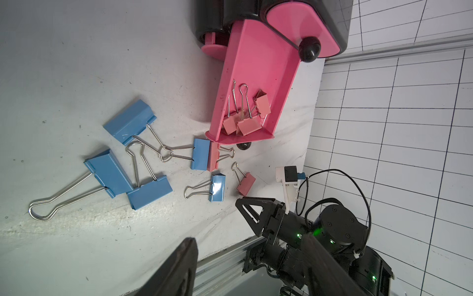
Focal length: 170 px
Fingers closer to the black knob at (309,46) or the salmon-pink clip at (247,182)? The black knob.
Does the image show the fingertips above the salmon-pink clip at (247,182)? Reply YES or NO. NO.
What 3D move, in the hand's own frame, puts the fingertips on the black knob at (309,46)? Right by 9.0 centimeters, up by 10.2 centimeters and forward by 19.6 centimeters.
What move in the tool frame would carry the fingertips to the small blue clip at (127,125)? Left by 13.8 centimeters, up by 2.1 centimeters and forward by 12.5 centimeters.
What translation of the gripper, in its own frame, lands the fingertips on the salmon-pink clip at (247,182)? Right by 1.1 centimeters, down by 17.6 centimeters and forward by 27.9 centimeters.
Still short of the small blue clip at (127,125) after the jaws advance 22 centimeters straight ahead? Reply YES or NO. NO.
